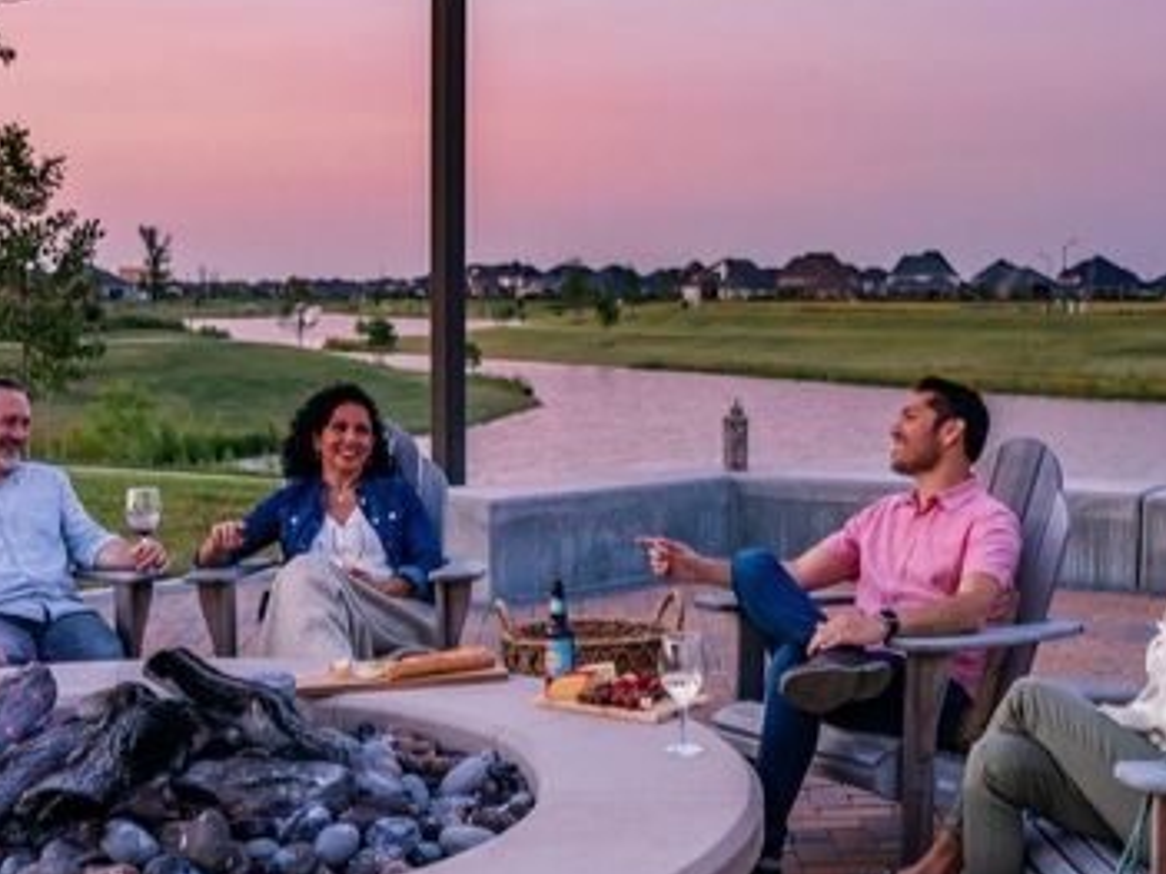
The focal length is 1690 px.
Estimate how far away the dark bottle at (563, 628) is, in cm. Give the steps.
Edge pixels: (559, 577), (559, 679)
Physical span ~ 24.4 cm
Span in the image = 679 - 577 = 102 px
Depth = focal length * physical span / span in the image = 1690 * 24.4 / 102 = 404.3 cm
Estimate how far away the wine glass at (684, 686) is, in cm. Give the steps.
Edge pixels: (682, 632), (682, 756)
Physical span ~ 25.3 cm
Span in the image = 756 - 632 = 124 px
Depth = focal length * physical span / span in the image = 1690 * 25.3 / 124 = 344.8 cm
